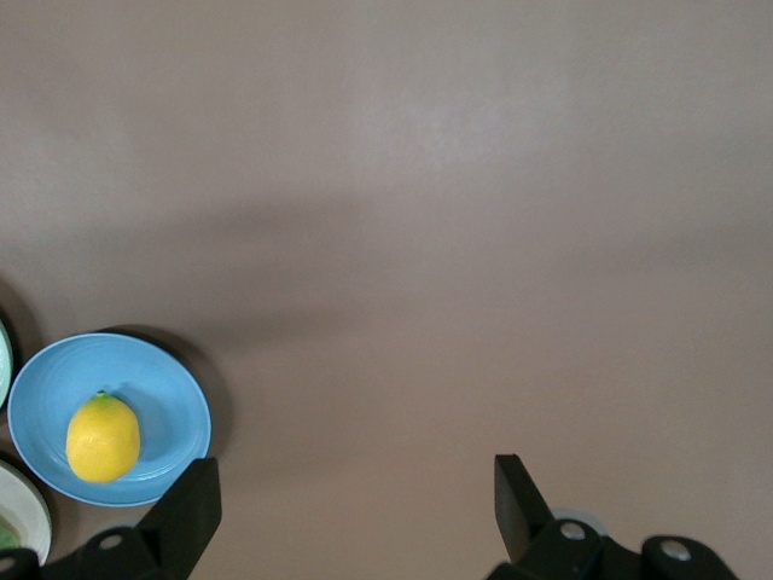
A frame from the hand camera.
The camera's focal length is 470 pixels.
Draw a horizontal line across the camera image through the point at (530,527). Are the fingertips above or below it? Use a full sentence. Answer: In the camera image, the fingertips are above the point at (530,527).
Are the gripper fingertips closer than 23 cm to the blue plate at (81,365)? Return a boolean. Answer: False
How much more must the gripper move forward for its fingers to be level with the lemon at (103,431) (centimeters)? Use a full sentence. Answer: The gripper's remaining advance to be level with the lemon at (103,431) is 27.2 cm.
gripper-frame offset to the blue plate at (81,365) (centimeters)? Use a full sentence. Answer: It's 30.1 cm to the left, 5.1 cm down and 30.8 cm forward.
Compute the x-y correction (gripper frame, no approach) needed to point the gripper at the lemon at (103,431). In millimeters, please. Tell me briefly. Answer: Move 260 mm to the left and 106 mm down.
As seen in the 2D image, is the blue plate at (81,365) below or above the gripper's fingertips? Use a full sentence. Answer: In the 2D image, the blue plate at (81,365) is above the gripper's fingertips.
